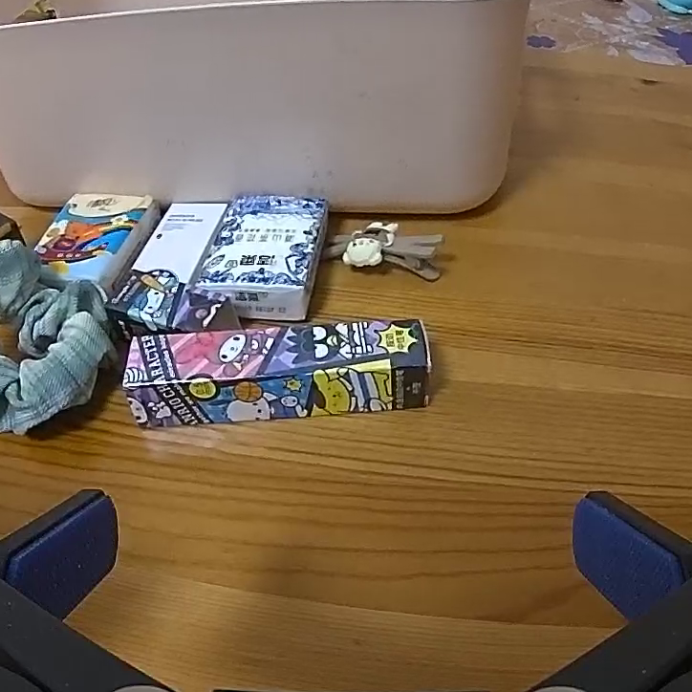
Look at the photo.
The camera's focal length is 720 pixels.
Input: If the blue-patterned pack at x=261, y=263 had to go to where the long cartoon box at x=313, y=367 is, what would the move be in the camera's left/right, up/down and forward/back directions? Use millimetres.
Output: Right by 24 millimeters, down by 42 millimeters, back by 42 millimeters.
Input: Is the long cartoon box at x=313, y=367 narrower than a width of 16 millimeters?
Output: No.
